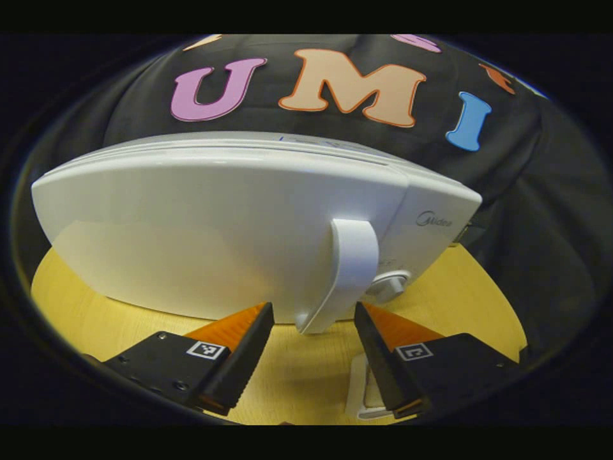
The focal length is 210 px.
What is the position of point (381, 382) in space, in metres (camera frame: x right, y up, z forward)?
(0.034, -0.080, 0.064)

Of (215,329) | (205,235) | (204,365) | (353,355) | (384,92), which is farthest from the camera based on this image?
(384,92)

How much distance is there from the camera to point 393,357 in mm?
67

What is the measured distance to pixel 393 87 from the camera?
0.362 m

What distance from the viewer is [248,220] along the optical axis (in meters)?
0.114

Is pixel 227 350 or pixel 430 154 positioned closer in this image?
pixel 227 350

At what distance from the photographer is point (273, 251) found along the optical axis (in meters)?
0.132

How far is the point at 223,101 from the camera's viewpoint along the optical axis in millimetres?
408

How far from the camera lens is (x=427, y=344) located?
6.7 centimetres

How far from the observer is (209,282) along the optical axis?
15.1cm

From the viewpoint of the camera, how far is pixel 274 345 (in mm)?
214

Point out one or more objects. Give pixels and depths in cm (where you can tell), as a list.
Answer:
- white tray [358, 396]
- worktop [302, 374]: 18.5 cm
- handle [347, 271]
- microwave [212, 230]: 11.7 cm

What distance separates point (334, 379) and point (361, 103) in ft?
2.019

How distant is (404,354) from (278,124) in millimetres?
549

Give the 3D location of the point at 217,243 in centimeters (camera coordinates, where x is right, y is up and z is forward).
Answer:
(-5.8, -1.0, 12.4)

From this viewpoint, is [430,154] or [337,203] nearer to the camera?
[337,203]

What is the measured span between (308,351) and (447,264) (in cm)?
44.7

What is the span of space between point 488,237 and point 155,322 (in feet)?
3.036
